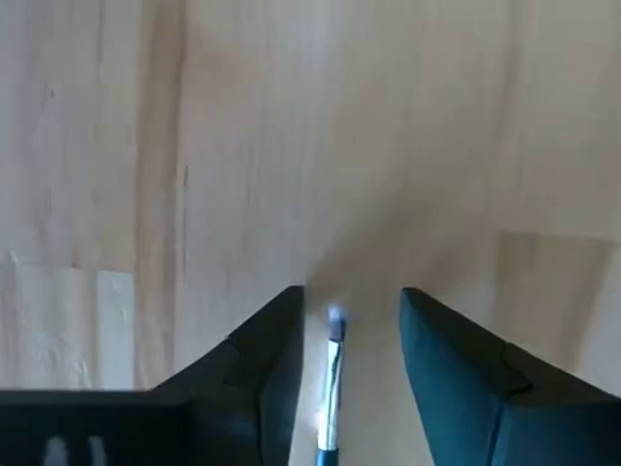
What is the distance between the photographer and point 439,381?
80 mm

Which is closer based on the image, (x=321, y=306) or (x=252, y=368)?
(x=252, y=368)

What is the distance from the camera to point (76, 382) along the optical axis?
0.103 meters

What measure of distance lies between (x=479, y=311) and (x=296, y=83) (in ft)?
0.222

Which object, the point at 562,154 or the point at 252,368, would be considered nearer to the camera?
the point at 252,368

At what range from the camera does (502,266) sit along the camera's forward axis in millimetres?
97

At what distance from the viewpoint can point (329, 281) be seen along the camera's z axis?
98 millimetres

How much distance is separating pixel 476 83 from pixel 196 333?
86 mm

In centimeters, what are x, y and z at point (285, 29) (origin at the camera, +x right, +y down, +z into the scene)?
(-0.5, -4.3, 8.8)

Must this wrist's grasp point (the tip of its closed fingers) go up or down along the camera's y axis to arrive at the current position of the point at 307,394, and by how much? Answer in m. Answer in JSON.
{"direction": "down", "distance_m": 0.020}

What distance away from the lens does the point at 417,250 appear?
0.317 ft

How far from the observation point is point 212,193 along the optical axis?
9.5 cm

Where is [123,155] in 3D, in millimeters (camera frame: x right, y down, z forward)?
(-41, -17, 93)

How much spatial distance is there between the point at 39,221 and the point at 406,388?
0.095 meters

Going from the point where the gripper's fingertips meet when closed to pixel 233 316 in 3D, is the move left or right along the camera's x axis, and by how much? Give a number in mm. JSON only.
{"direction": "left", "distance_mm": 31}

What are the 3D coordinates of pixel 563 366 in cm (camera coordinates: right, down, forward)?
(6.3, 3.4, 10.2)

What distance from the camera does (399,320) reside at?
0.100 meters

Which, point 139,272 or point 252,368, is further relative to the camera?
point 139,272

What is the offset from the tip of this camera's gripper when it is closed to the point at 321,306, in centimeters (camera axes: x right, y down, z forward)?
(-1.0, -0.3, -0.9)

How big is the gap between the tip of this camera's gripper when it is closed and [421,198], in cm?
3.4

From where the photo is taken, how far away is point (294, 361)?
0.276 feet

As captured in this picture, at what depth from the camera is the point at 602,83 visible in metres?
0.089

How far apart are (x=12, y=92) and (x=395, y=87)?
0.269 feet

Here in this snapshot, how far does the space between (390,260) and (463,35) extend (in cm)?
5.1
